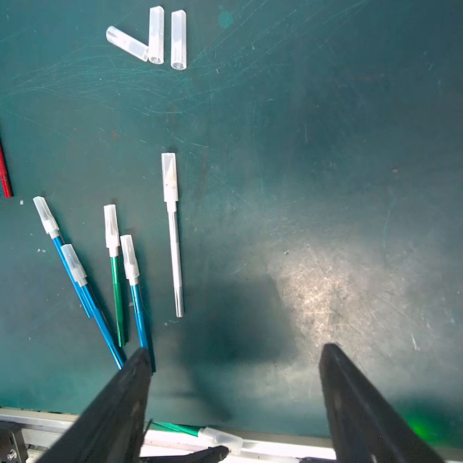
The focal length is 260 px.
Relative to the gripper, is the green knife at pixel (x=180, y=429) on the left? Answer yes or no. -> Yes.
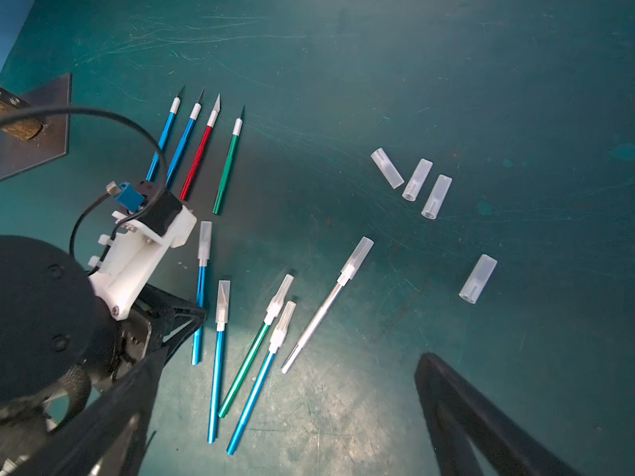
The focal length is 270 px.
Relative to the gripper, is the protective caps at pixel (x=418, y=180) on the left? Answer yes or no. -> No.
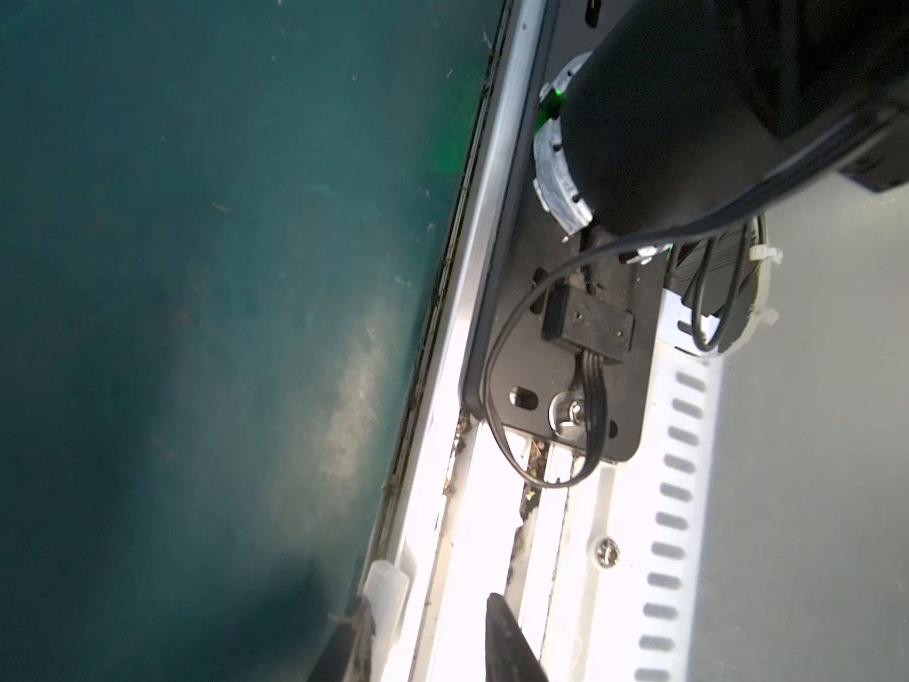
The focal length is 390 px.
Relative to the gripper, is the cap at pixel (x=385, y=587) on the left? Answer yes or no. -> Yes.
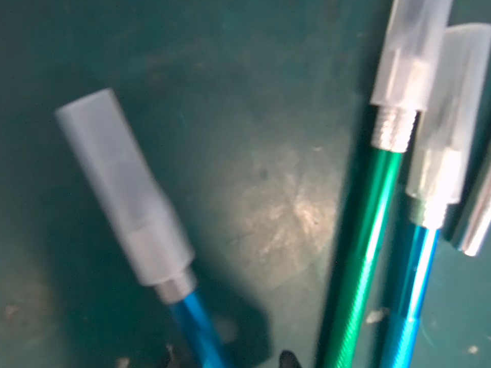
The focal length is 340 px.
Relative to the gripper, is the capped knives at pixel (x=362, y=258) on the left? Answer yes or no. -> No.
